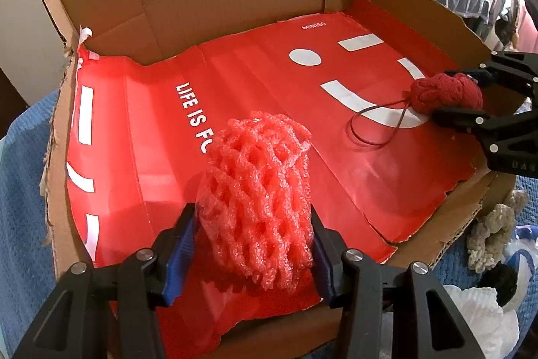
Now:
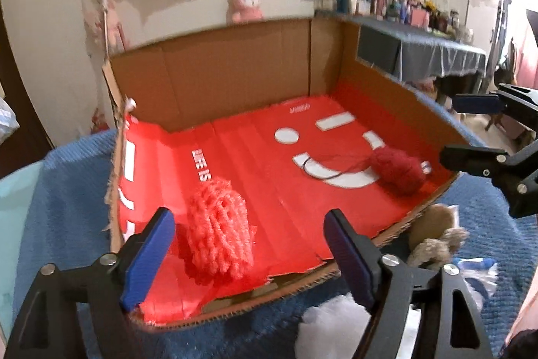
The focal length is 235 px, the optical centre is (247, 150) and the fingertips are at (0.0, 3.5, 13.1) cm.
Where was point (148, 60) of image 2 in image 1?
out of view
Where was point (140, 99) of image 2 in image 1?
[99, 25]
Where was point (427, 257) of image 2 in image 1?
[498, 228]
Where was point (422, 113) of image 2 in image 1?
[463, 36]
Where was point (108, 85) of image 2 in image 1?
[50, 15]
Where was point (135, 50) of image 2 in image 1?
out of view
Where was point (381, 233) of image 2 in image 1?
[450, 196]
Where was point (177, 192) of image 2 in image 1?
[159, 150]
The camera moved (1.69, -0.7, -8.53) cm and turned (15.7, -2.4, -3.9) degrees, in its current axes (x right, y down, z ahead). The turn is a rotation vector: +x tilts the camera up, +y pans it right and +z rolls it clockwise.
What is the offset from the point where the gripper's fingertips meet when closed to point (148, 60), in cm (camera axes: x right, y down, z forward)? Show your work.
Same point in image 1: out of view, so can't triangulate
Depth by eye ~ 25.9 cm
Right of the camera ~ -12.4 cm
Down from the camera ~ -11.1 cm
Offset = (right, down, depth) - fingertips = (-12.4, -11.1, 25.9) - (0.0, 3.5, 13.1) = (-12.4, -14.6, 12.8) cm
If I closed now, would that point be between the fingertips? no
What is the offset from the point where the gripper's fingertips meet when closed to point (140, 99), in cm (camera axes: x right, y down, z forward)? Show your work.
Same point in image 1: (99, 25)
Lens distortion: too large to triangulate
Depth by eye ~ 28.4 cm
Right of the camera ~ -14.2 cm
Down from the camera ~ -6.8 cm
Offset = (right, down, depth) - fingertips = (-14.2, -6.8, 28.4) - (0.0, 3.5, 13.1) = (-14.2, -10.3, 15.3) cm
If I closed now, would that point be between the fingertips? no
